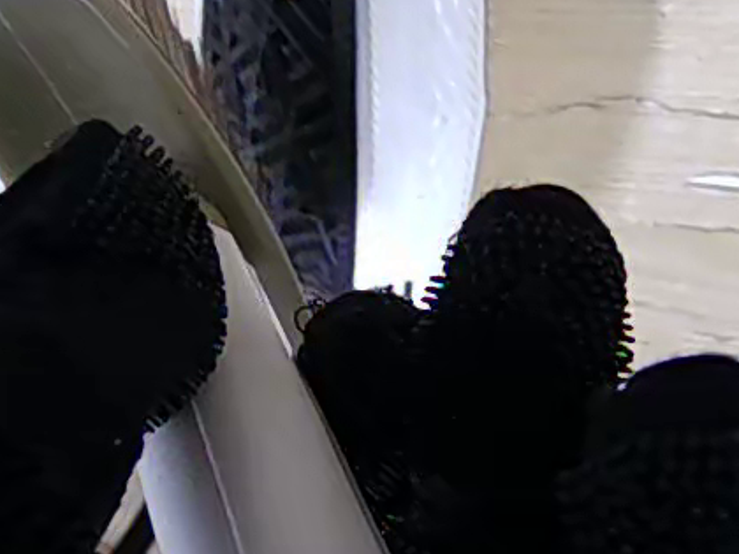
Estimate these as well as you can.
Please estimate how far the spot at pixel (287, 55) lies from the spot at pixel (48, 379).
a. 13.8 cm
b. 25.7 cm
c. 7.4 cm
a.

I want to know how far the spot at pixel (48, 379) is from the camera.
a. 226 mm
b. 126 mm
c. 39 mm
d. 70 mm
d.

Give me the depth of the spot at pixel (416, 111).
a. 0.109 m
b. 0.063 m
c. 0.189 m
c.

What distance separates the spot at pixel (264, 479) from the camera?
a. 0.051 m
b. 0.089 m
b.

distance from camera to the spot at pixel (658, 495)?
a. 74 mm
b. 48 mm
a.

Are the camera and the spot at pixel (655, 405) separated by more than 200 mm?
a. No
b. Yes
a.

